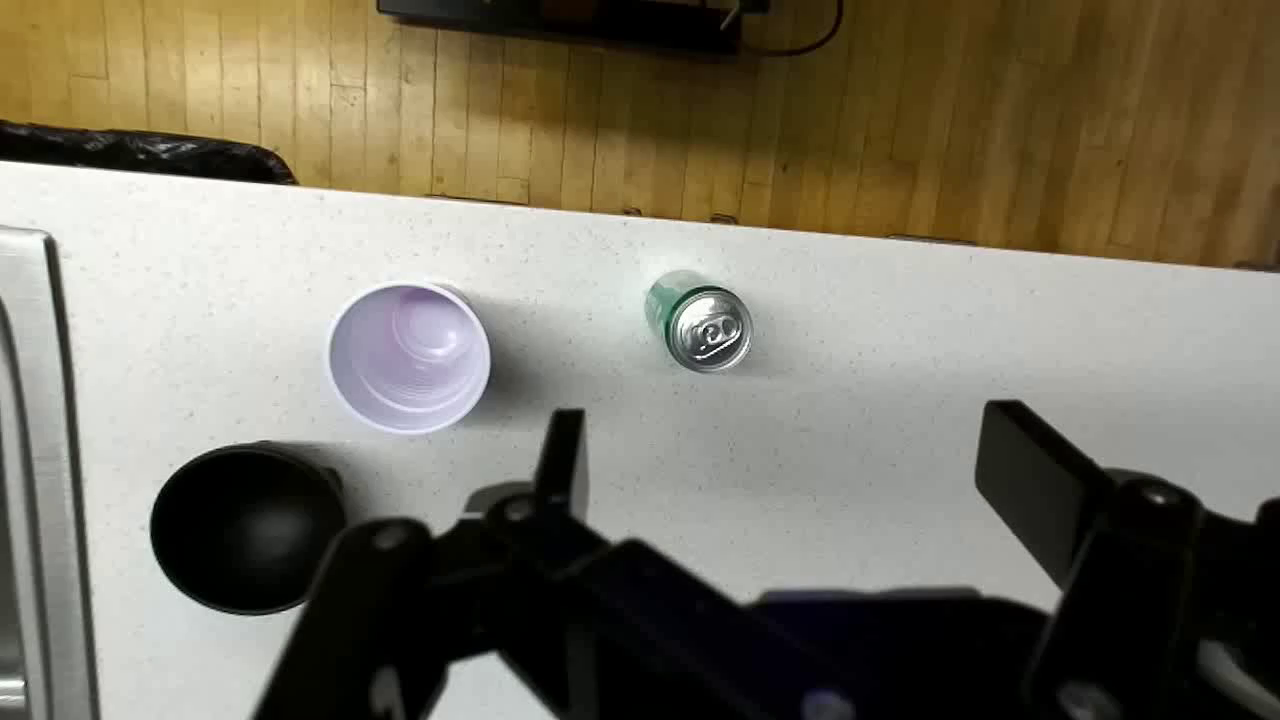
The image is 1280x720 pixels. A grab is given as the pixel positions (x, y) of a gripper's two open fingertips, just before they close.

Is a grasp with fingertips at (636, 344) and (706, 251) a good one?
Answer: No

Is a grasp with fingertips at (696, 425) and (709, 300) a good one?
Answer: No

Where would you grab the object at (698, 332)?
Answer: [[663, 366], [738, 279]]

